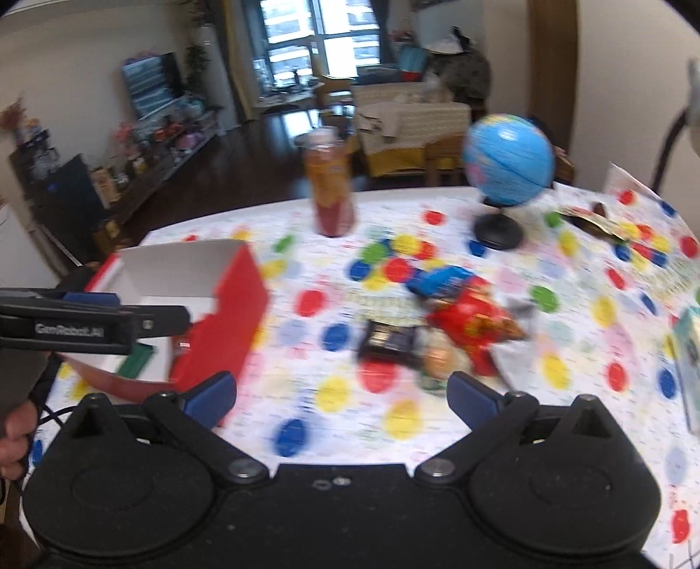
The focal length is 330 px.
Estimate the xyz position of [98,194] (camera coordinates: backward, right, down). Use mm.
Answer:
(-1871, -1858, -784)

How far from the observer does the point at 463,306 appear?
34.1 centimetres

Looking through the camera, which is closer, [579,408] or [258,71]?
[579,408]

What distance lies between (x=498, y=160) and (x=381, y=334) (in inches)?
10.85

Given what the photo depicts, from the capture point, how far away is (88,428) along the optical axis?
0.063 m

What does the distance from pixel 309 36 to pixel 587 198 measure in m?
4.733

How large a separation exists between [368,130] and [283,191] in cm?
87.3

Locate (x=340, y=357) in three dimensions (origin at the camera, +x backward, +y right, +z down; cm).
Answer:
(-38.7, -0.3, 7.1)

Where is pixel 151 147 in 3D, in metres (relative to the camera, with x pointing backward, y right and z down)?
(-2.631, -1.947, -1.529)

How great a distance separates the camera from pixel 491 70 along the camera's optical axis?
149.7 cm

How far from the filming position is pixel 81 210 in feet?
5.656

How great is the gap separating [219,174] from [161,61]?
1.958m

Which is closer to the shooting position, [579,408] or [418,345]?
[579,408]

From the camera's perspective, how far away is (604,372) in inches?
11.77

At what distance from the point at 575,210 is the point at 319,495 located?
0.680 m

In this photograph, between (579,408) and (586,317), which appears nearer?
(579,408)

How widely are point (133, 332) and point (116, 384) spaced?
249 millimetres

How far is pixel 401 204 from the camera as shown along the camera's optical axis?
1.987 ft

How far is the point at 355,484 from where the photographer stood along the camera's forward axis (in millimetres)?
53

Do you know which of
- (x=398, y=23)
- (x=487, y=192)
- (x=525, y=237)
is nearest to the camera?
(x=487, y=192)

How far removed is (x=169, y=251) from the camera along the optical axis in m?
0.440

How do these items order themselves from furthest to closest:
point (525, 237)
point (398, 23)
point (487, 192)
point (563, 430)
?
1. point (398, 23)
2. point (525, 237)
3. point (487, 192)
4. point (563, 430)

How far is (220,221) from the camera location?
669 mm
